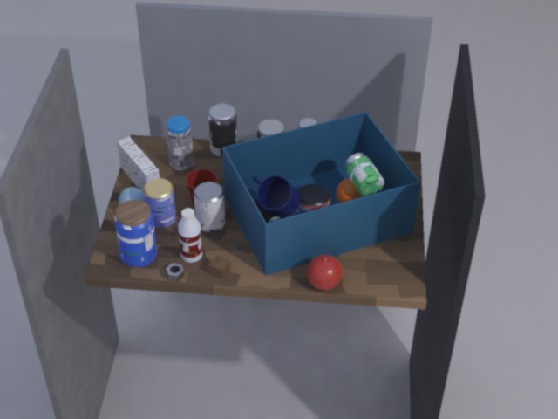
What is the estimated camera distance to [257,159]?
2.396 m

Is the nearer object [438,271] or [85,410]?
[438,271]

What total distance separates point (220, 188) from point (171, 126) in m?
0.249

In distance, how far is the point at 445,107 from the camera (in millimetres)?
4299

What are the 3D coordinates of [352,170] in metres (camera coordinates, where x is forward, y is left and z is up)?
(2.325, -0.184, 0.097)

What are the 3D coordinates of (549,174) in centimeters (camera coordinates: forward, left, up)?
(396.0, -115.1, 15.0)

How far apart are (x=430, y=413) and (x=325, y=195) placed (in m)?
0.660

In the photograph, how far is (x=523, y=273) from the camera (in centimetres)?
353.8

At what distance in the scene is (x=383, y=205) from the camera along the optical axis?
2.238 m

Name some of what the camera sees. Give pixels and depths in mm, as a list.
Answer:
- can [313,197]: 2390 mm

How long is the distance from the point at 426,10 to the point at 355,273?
298.7 cm

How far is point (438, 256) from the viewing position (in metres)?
2.532

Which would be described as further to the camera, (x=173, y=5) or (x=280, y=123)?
(x=173, y=5)

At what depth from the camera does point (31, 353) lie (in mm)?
3250

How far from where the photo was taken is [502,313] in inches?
133.51

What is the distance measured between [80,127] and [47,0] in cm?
259.5

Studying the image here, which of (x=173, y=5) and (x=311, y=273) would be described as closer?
(x=311, y=273)

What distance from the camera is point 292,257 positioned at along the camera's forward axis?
88.07 inches
